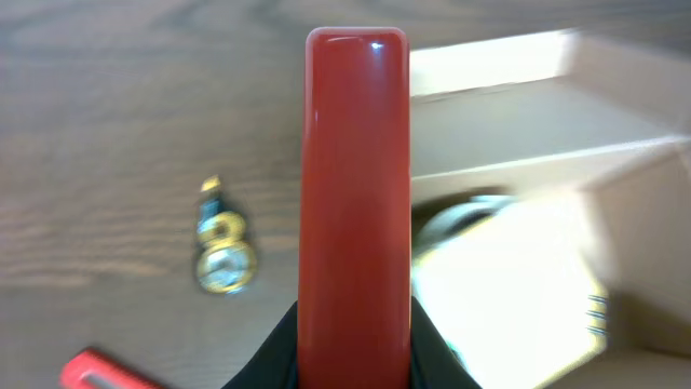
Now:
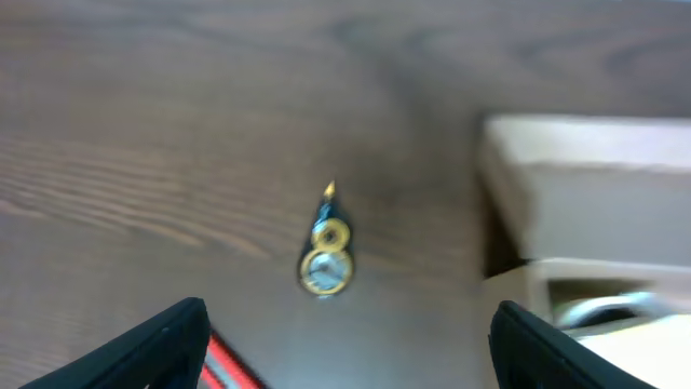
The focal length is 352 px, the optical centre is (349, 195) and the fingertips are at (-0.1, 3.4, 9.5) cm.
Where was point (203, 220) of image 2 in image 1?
[83, 255]
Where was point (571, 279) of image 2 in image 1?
[447, 195]
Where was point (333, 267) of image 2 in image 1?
[232, 261]
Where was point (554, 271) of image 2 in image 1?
[422, 188]
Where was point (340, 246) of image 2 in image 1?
[235, 238]
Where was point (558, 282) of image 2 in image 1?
[436, 201]
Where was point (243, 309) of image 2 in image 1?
[149, 332]
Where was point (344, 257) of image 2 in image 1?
[243, 247]
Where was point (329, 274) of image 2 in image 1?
[230, 269]
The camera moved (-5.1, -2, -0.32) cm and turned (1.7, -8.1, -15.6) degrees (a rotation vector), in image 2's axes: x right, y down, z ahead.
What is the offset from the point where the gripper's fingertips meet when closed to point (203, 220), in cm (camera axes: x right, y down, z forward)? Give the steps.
Match in image 1: (83, 255)
Lens distortion: small
Corrected for the turn = (83, 255) rotated by (-1.7, 8.1, 15.6) degrees = (146, 199)
Disparity in x = 146 − 203 = -57 px
Pixels from centre = 146 − 349 = -203 px
Depth = (focal length × move right − pixels from centre × move ahead) ÷ disparity = (352 × (-5.1) − (-203) × (-0.32)) ÷ (-57) = (-1795.2 − 64.96) ÷ (-57) = -1860.16 ÷ (-57) = 32.6 cm
Right of the camera = (x − centre x) × depth ÷ focal length = (203 − 349) × 32.6 ÷ 352 = -13.5 cm
Down from the camera = (y − centre y) × depth ÷ focal length = (220 − 195) × 32.6 ÷ 352 = 2.3 cm
Offset = (right, down, depth) − fingertips = (-13.5, 2.3, 32.6) − (-0.1, 3.4, 9.5) = (-13.4, -1.1, 23.1) cm
Would the fingertips close on that exact spot? no
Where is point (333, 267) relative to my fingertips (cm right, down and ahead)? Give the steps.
Match in image 1: (232, 261)
Lens distortion: small
Corrected for the turn = (232, 261) rotated by (-1.7, 8.1, 15.6) degrees = (270, 243)
Disparity in x = 270 − 333 = -63 px
Pixels from centre = 270 − 349 = -79 px
Depth = (focal length × move right − pixels from centre × move ahead) ÷ disparity = (352 × (-5.1) − (-79) × (-0.32)) ÷ (-63) = (-1795.2 − 25.28) ÷ (-63) = -1820.48 ÷ (-63) = 28.9 cm
Right of the camera = (x − centre x) × depth ÷ focal length = (333 − 349) × 28.9 ÷ 352 = -1.3 cm
Down from the camera = (y − centre y) × depth ÷ focal length = (267 − 195) × 28.9 ÷ 352 = 5.9 cm
Offset = (right, down, depth) − fingertips = (-1.3, 5.9, 28.9) − (-0.1, 3.4, 9.5) = (-1.2, 2.5, 19.4) cm
Would the fingertips close on that exact spot? no
